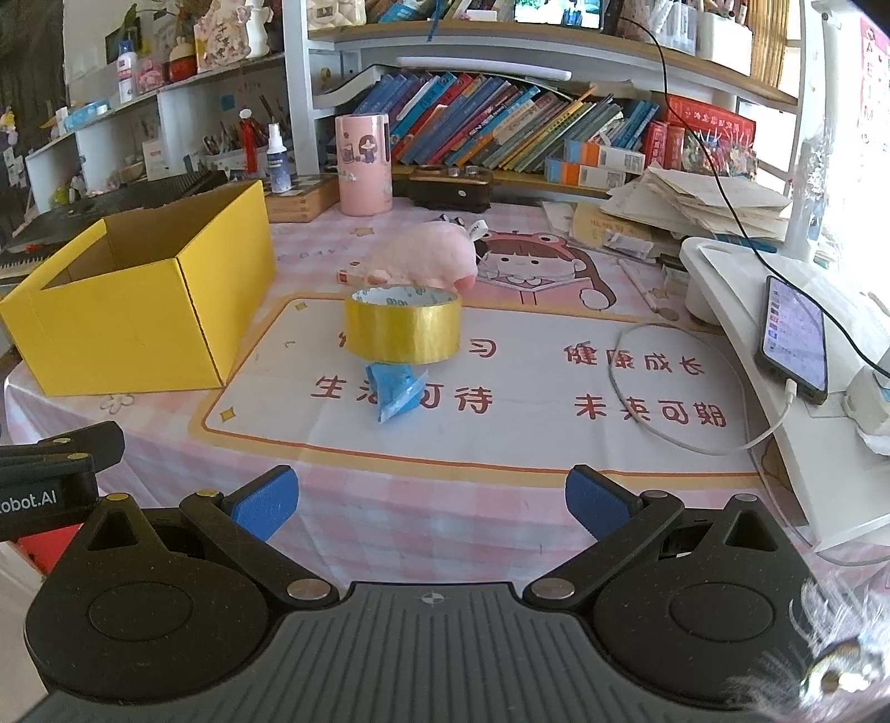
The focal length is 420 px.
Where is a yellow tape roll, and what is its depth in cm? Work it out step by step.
Position in the image: (394, 325)
Edge pixels: (345, 322), (459, 327)
Size in the image = √((459 − 345)² + (327 − 322)²) = 114 px
Physical size ≈ 8.7 cm
Depth = focal length × physical size / size in the image = 420 × 8.7 / 114 = 32.1 cm
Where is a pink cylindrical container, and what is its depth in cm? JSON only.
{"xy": [362, 137], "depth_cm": 55.0}
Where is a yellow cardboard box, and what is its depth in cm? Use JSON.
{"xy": [149, 302], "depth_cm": 25.7}
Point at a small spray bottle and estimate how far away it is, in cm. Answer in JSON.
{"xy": [276, 154], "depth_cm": 57.5}
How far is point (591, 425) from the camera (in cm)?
28.5
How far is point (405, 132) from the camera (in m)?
0.718
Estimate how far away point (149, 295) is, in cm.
25.2
